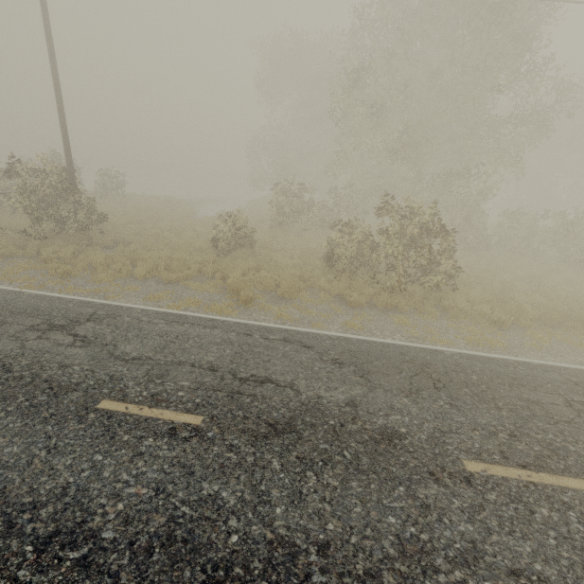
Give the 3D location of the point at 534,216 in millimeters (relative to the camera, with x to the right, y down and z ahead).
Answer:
(14858, -4630, 18553)

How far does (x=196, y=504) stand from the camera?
12.1ft

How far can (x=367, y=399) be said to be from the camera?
5.64 meters

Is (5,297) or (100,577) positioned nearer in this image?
(100,577)

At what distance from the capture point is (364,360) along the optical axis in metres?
6.92

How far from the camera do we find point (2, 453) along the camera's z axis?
410 centimetres

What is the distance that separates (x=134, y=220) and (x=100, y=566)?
18.6 m

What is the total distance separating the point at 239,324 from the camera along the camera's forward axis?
8.09m

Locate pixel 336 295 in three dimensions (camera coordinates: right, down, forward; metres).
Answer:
(1.60, 0.15, 10.94)

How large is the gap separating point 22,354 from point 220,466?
4.90 meters

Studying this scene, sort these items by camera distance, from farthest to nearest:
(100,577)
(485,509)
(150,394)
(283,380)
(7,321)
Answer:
(7,321) → (283,380) → (150,394) → (485,509) → (100,577)

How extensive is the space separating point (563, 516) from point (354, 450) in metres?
2.73

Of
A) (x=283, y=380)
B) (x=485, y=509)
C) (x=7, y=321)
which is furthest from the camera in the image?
(x=7, y=321)

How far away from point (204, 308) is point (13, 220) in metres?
13.8

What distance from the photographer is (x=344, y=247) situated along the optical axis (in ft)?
39.6

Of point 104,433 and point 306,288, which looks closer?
point 104,433

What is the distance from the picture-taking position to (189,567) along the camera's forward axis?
3.14 m

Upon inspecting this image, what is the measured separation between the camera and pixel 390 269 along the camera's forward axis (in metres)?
11.5

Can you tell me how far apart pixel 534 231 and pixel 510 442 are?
18.5 m

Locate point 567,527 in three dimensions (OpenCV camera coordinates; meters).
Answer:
(3.48, 2.98, 3.78)

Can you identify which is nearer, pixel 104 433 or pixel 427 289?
pixel 104 433
